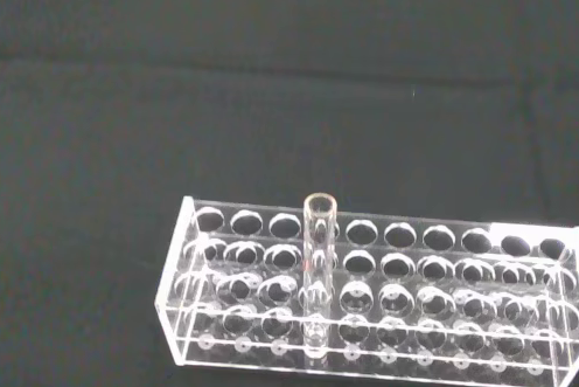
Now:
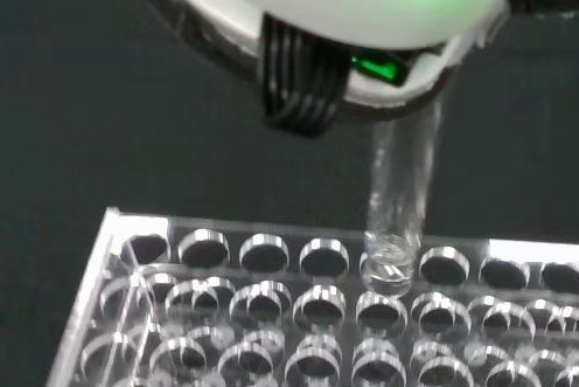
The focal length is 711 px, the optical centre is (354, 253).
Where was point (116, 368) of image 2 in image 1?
[188, 295]
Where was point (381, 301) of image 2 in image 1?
[360, 255]
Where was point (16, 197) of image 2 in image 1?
[109, 184]
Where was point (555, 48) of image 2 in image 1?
[502, 74]
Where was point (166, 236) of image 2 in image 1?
[222, 214]
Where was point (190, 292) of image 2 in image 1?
[236, 249]
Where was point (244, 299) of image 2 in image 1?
[271, 254]
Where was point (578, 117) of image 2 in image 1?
[514, 128]
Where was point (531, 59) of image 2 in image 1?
[483, 82]
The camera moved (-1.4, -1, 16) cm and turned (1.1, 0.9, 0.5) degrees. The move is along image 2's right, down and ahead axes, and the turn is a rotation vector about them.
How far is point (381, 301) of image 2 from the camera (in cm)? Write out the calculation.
In image 1: (360, 255)
Lens distortion: small
Corrected for the turn = (360, 255) rotated by (-1.1, -0.9, -0.5) degrees = (349, 269)
Shift in x = 349 − 381 = -32 px
Pixels from centre = 349 − 354 = -5 px
Depth = (focal length × move right − pixels from centre × move ahead) / shift = (711 × (-1.4) − (-5) × 16) / (-32) = (-995.4 − (-80)) / (-32) = -915.4 / (-32) = 28.6 cm
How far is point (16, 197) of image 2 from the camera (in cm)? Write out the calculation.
In image 1: (109, 184)
Lens distortion: small
Corrected for the turn = (109, 184) rotated by (-1.1, -0.9, -0.5) degrees = (96, 200)
Shift in x = 96 − 16 = 80 px
Pixels from centre = 96 − 354 = -258 px
Depth = (focal length × move right − pixels from centre × move ahead) / shift = (711 × (-1.4) − (-258) × 16) / 80 = (-995.4 − (-4128)) / 80 = 3132.6 / 80 = 39.2 cm
